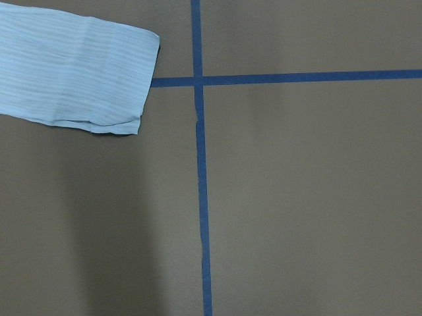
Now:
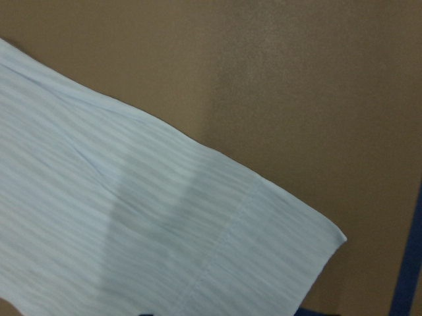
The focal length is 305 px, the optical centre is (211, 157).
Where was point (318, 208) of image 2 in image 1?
[146, 29]
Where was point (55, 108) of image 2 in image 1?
[9, 20]
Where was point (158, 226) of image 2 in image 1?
[77, 60]
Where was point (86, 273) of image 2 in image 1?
[52, 91]
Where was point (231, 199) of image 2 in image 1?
[106, 38]
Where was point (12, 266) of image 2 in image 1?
[17, 99]
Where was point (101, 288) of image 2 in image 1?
[61, 96]
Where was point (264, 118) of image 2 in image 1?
out of view
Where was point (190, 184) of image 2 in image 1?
[85, 36]
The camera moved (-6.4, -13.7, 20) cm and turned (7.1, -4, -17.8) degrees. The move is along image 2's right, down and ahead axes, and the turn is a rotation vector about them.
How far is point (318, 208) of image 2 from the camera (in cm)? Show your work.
Same point in image 1: (146, 29)
Lens distortion: small
With the camera's turn undone = (146, 29) rotated by (-7.1, 4, 17.8) degrees = (204, 62)
Parallax in y = 62 - 208 = -146 px
Pixels from centre = 62 - 157 = -95 px
Depth = (focal length * move down - pixels from centre * move ahead) / parallax = (305 * (-13.7) - (-95) * 20) / (-146) = (-4178.5 - (-1900)) / (-146) = -2278.5 / (-146) = 15.6 cm
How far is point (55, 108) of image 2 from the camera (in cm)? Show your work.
Same point in image 1: (9, 20)
Lens distortion: small
With the camera's turn undone = (9, 20) rotated by (-7.1, 4, 17.8) degrees = (89, 21)
Parallax in y = 21 - 108 = -87 px
Pixels from centre = 21 - 157 = -136 px
Depth = (focal length * move down - pixels from centre * move ahead) / parallax = (305 * (-13.7) - (-136) * 20) / (-87) = (-4178.5 - (-2720)) / (-87) = -1458.5 / (-87) = 16.8 cm
